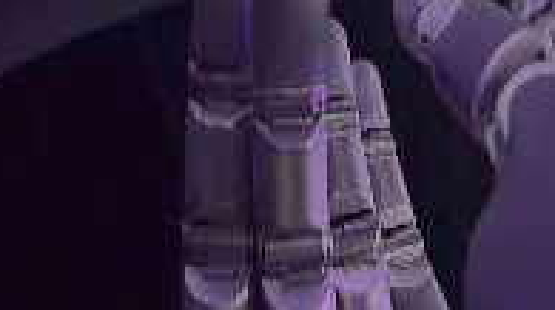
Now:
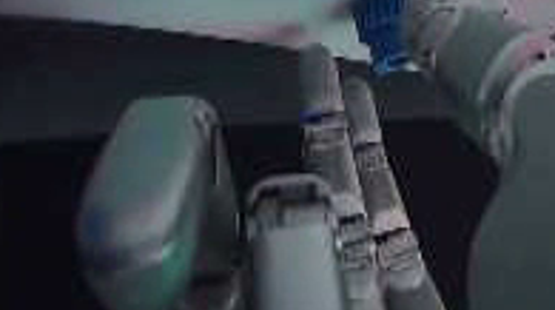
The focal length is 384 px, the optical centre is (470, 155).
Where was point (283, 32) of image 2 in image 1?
out of view
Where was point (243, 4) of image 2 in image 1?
out of view
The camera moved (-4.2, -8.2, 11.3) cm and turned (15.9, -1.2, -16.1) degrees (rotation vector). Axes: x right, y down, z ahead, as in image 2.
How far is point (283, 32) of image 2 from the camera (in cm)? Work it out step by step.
Match in image 1: out of view, so can't triangulate
Depth ≈ 12.8 cm
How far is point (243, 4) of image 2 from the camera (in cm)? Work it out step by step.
Match in image 1: out of view, so can't triangulate
Depth ≈ 10.2 cm
